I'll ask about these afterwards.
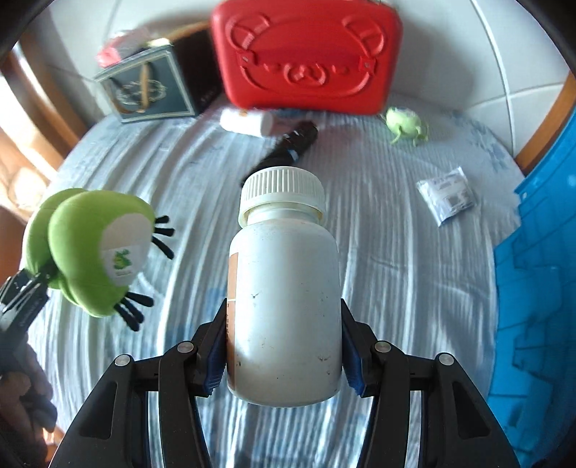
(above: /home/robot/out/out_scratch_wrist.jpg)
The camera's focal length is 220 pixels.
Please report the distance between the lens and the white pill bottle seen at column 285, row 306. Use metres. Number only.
0.079
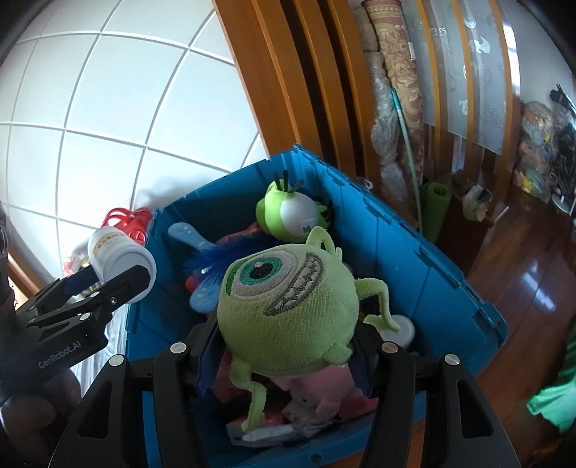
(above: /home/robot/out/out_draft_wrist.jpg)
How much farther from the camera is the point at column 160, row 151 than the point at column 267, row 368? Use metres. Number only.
0.675
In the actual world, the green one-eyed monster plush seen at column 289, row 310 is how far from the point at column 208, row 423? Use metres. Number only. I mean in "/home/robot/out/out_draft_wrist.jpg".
0.345
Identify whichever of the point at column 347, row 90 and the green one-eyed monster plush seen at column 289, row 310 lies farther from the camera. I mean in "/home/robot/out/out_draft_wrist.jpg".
point at column 347, row 90
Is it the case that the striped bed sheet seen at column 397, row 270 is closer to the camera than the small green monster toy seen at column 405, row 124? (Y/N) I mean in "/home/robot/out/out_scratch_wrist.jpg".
Y
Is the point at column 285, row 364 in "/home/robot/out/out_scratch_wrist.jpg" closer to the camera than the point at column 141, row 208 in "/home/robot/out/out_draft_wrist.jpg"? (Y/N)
Y
